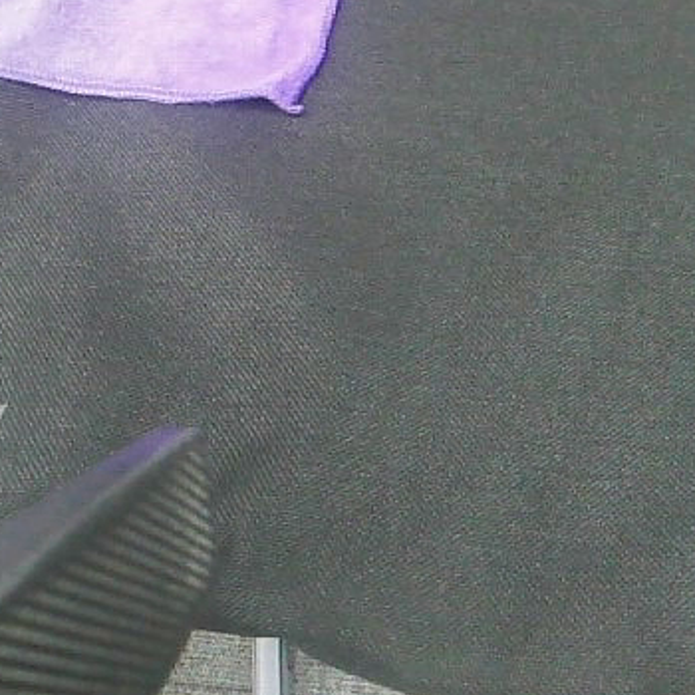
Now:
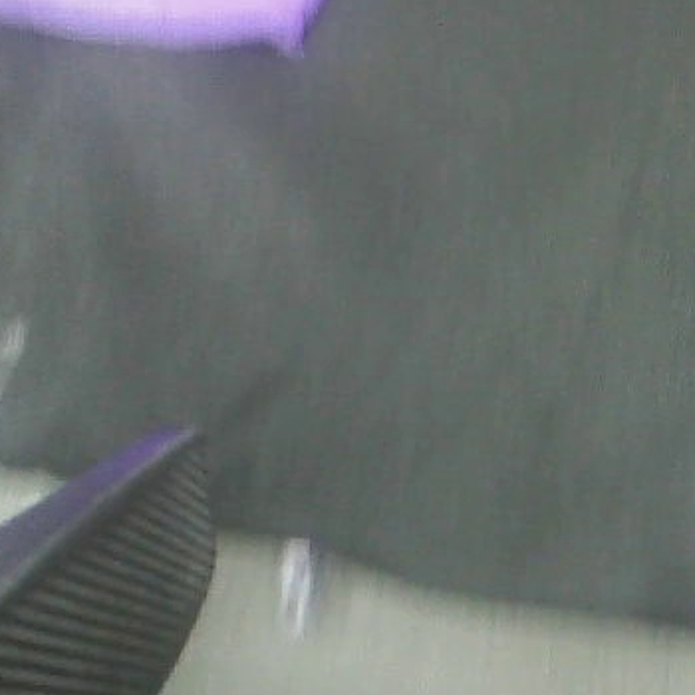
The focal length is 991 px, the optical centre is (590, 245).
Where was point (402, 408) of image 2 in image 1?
[390, 485]
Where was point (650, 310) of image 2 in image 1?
[649, 385]
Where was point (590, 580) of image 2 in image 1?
[585, 673]
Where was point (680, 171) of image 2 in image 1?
[680, 243]
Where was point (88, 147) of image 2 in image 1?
[77, 211]
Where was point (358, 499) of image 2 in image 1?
[342, 582]
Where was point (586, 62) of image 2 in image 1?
[586, 132]
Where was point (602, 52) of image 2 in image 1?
[602, 122]
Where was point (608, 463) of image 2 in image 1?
[605, 546]
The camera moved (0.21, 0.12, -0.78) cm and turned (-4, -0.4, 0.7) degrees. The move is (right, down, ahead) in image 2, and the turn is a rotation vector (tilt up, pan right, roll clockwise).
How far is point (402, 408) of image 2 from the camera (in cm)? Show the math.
In image 1: (390, 485)
Lens distortion: small
Corrected for the turn = (390, 485) rotated by (4, 0.4, -0.7) degrees = (402, 415)
Disparity in y = 415 - 408 = 7 px, too small to triangulate
Depth by eye ~ 35.3 cm
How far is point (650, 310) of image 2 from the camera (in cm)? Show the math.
In image 1: (649, 385)
Lens distortion: small
Corrected for the turn = (649, 385) rotated by (4, 0.4, -0.7) degrees = (657, 314)
Disparity in x = 657 - 650 = 7 px, too small to triangulate
Depth by eye ~ 36.6 cm
